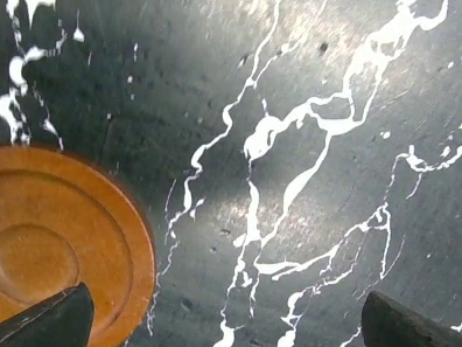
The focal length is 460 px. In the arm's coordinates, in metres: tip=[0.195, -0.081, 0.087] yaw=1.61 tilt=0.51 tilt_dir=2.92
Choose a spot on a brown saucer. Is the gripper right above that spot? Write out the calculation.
Brown saucer: pixel (11, 226)
Going straight down, the gripper lands at: (205, 225)
Offset right in the picture ≈ -0.085 m
Offset up in the picture ≈ 0.006 m
Picture right, in the arm's axes = (cos(yaw), sin(yaw)) = (cos(1.61), sin(1.61)) = (-0.039, 0.999)
Picture up, in the arm's axes = (-sin(yaw), cos(yaw)) = (-0.999, -0.039)
Move = offset right × picture right + offset up × picture up = -0.085 × (-0.039, 0.999) + 0.006 × (-0.999, -0.039) = (-0.003, -0.085) m
New position = tip + move = (0.195, -0.081) + (-0.003, -0.085) = (0.192, -0.166) m
Distance to move = √((-0.003)² + (-0.085)²) = 0.085 m
Lined up (within 0.02 m)? 0.085 ≥ 0.02, so no
